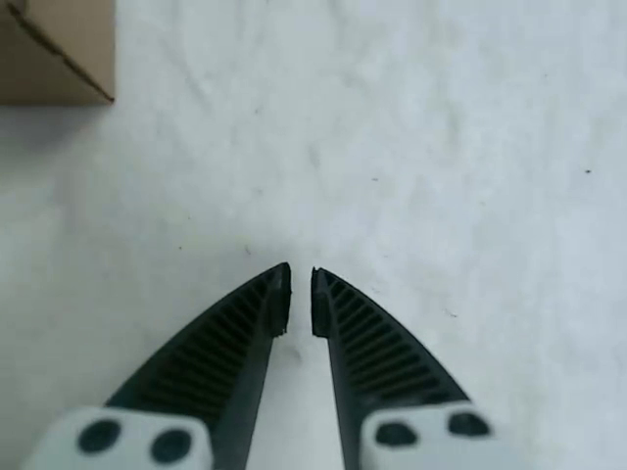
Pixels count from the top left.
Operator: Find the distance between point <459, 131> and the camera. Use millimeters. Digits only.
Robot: 188
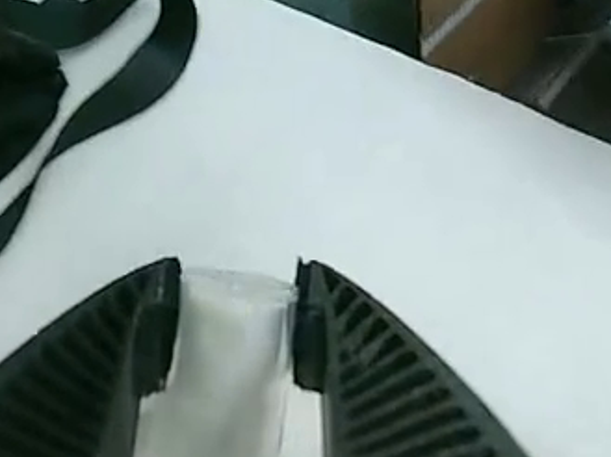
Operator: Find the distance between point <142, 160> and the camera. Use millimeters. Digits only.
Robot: 507
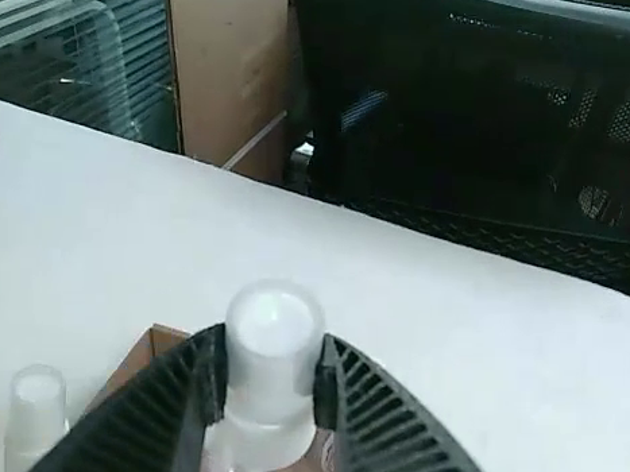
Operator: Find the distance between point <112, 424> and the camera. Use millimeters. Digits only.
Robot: 100
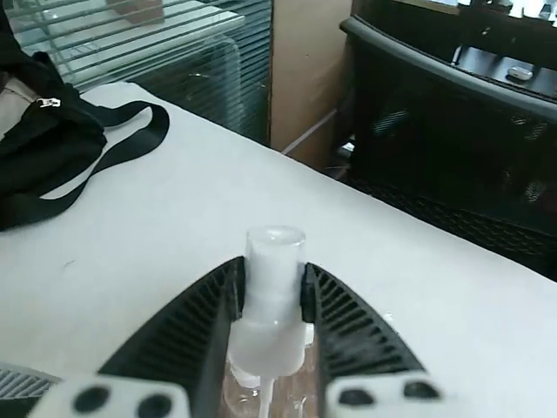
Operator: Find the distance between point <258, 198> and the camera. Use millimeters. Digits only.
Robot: 510
